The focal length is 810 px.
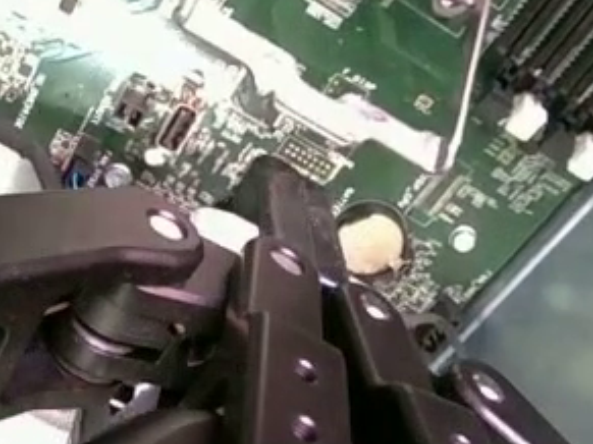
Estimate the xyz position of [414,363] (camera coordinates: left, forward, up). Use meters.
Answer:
(-0.018, 0.126, -0.022)

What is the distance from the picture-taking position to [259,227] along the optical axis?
150 millimetres

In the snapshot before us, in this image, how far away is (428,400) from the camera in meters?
0.11

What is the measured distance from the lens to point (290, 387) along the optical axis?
0.09 m

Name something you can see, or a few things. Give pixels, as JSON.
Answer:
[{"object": "thin metal lever", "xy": [475, 53]}]

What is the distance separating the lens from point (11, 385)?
0.10 m

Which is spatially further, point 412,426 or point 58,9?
point 58,9

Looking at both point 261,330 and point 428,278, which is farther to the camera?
point 428,278

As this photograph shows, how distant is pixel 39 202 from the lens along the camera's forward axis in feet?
0.35

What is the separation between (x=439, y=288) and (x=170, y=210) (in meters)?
0.14

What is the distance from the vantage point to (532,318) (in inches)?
8.98

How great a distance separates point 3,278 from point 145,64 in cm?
13.3

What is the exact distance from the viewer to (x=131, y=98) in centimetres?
21.7

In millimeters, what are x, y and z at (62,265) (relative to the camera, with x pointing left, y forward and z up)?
(29, 98, -5)

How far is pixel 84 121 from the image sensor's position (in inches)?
8.68

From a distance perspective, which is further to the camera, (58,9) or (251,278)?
(58,9)

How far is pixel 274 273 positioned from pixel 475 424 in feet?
0.12

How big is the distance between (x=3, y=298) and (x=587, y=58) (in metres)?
0.17
